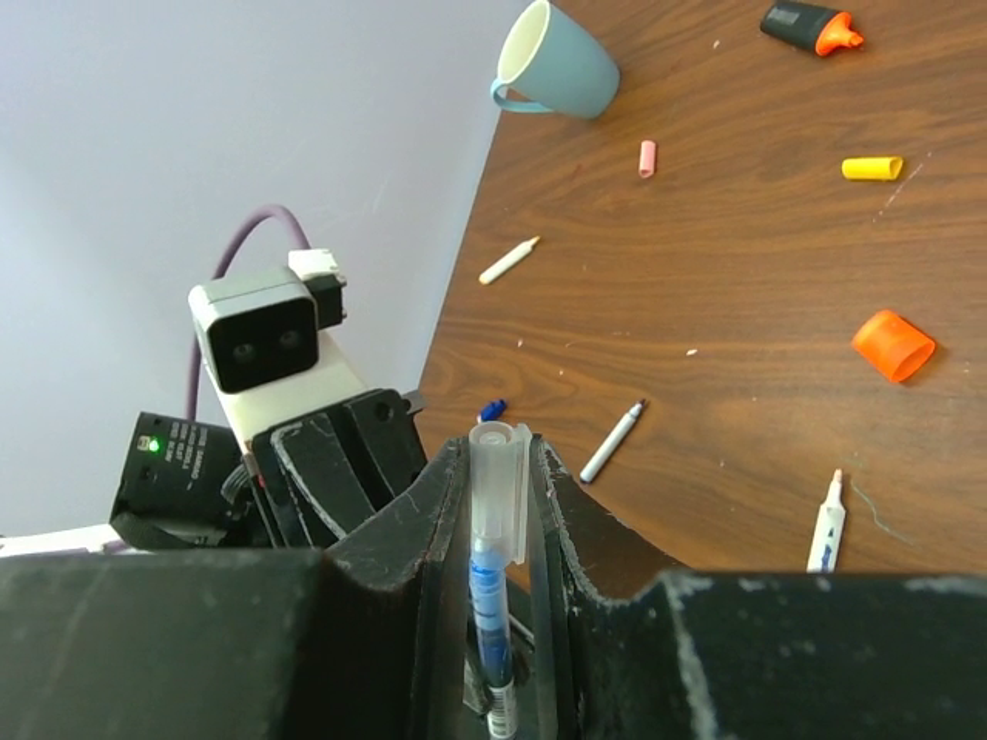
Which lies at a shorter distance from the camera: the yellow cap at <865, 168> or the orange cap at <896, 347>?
orange cap
